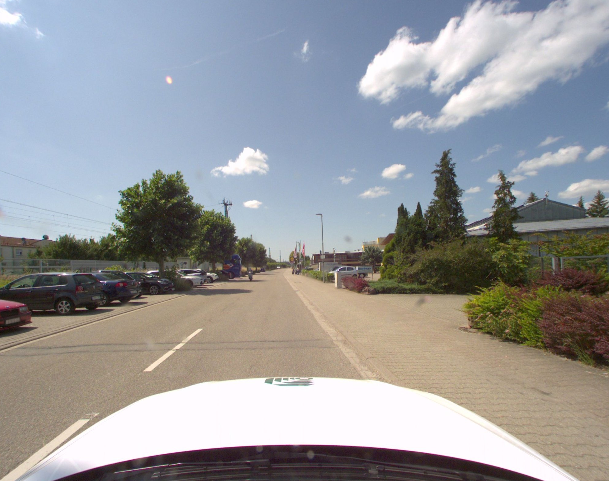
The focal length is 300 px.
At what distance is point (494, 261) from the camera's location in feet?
49.8

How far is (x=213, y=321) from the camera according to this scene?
8111mm

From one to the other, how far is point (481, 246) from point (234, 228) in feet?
94.2

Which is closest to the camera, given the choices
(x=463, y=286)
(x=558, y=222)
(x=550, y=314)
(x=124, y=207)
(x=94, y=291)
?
(x=550, y=314)

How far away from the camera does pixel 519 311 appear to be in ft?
18.8

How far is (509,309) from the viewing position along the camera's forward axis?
19.1ft

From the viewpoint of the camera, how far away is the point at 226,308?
10.9 metres

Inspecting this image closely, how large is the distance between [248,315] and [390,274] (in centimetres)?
1504

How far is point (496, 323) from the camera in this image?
5.98 meters

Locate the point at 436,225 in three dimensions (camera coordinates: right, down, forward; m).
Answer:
(8.11, -0.84, 19.20)

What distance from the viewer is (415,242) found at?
19136mm

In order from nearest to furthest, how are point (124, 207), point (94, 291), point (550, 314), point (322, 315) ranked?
point (550, 314) → point (322, 315) → point (94, 291) → point (124, 207)

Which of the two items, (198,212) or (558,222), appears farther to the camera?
(558,222)

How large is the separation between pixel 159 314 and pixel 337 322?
6.15 meters

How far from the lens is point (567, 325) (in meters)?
4.60

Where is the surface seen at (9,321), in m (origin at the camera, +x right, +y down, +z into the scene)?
(-7.34, 1.99, 6.73)

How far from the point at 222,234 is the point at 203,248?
9.80ft

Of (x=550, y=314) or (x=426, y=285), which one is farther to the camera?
(x=426, y=285)

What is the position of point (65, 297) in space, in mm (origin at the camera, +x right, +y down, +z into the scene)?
(-8320, 1937, 9578)

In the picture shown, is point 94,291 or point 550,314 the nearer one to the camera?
point 550,314

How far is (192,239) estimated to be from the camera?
69.3 ft

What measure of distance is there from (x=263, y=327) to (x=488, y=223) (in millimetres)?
17491

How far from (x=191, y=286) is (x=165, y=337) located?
50.9ft
